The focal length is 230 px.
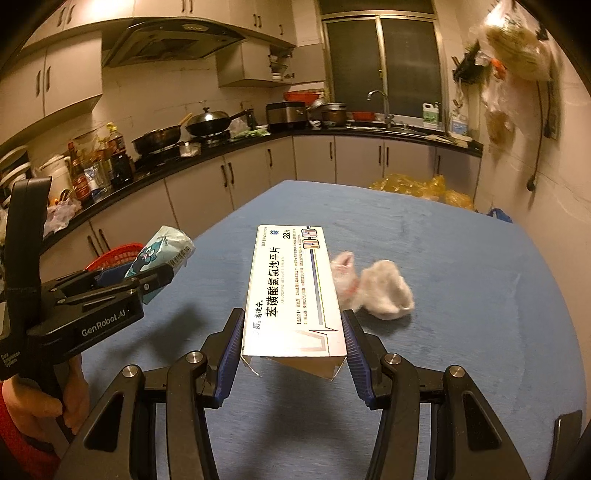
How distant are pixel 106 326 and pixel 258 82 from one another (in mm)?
2114

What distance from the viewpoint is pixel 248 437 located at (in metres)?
0.133

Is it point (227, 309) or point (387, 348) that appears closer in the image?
point (387, 348)

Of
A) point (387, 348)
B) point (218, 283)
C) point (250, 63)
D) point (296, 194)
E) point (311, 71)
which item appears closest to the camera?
point (387, 348)

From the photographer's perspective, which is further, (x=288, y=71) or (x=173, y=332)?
(x=288, y=71)

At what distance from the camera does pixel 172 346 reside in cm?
20.7

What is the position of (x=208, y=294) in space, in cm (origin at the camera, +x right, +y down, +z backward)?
(-10.5, 5.1, -27.2)

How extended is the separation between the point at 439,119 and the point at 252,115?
5.401 feet

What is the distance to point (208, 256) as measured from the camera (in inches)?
13.46

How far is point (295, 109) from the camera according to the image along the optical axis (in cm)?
149.3

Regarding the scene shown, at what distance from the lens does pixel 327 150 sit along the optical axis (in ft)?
5.119

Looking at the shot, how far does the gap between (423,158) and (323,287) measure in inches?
60.87

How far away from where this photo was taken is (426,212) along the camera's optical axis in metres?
0.417

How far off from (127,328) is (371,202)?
1.647 feet

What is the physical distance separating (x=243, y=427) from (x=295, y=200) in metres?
0.441

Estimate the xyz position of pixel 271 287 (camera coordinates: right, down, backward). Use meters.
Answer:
(-0.010, 0.018, -0.123)

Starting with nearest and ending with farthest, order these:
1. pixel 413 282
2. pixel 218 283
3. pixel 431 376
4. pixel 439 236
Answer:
pixel 431 376 → pixel 413 282 → pixel 218 283 → pixel 439 236

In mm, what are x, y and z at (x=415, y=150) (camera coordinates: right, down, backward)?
(830, -693, -1221)

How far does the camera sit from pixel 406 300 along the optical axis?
196 mm

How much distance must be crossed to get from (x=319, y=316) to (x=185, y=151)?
1.110m

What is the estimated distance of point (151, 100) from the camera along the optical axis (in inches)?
39.91

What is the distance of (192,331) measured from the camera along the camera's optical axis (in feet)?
0.738

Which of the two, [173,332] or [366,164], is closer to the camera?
[173,332]
